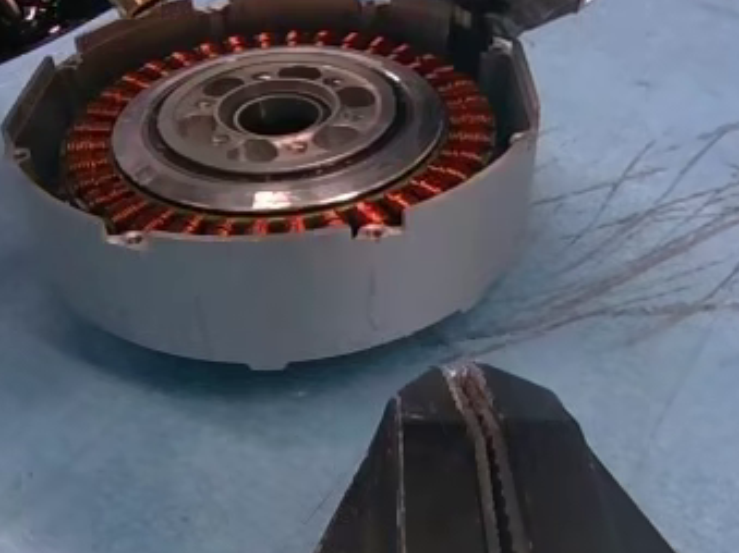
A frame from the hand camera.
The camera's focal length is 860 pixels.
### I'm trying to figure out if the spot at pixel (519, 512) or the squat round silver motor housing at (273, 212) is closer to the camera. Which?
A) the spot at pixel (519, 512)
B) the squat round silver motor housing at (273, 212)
A

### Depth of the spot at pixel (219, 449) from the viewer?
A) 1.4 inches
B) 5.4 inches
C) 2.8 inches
B

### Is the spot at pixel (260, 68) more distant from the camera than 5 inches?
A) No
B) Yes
B

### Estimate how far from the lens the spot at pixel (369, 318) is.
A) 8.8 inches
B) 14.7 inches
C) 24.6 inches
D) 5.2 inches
D

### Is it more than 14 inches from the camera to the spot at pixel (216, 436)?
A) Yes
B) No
B

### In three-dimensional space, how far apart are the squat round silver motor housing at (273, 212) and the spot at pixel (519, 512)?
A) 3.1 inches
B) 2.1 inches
A

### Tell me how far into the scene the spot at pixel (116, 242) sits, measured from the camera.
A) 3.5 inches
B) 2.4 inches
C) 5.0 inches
C

